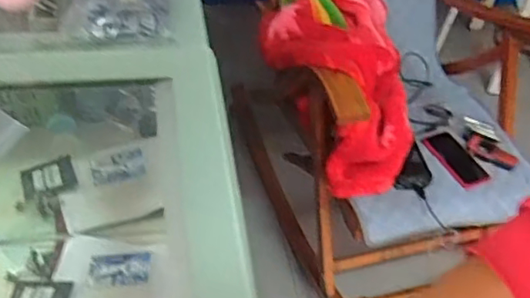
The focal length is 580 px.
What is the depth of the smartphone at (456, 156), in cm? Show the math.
Opposite edges: (432, 133), (480, 185)
Physical span parallel to the image plane ≈ 15.5 cm
Apparent span = √((480 - 432)² + (185 - 133)²) = 71 px
Depth = focal length · physical span / apparent span = 580 · 15.5 / 71 = 126.6 cm
